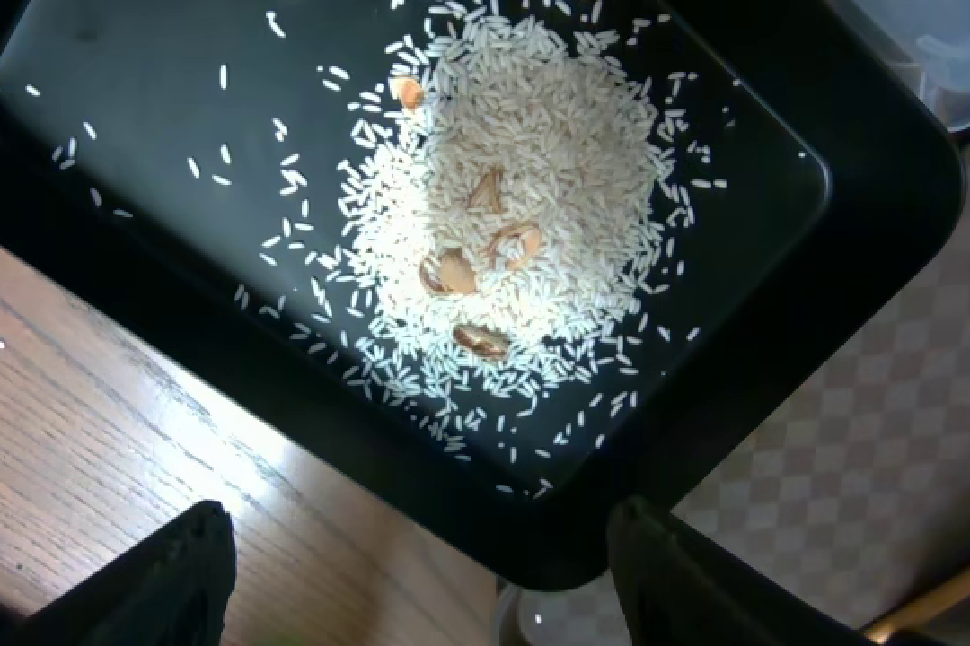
Query: In this picture, how far from the camera is the black tray @ (837, 221)?
[A] 0.044 m
[B] 0.198 m
[C] 0.021 m
[D] 0.093 m
Result: B
Query: how far is the black tray @ (837, 221) off the gripper centerline, left or right?
[A] 0.145 m right
[B] 0.145 m left
Result: A
Query: Which direction, up or down in its own view, must the hand go to point right at the black tray @ (837, 221)?
[A] up
[B] down
Result: A
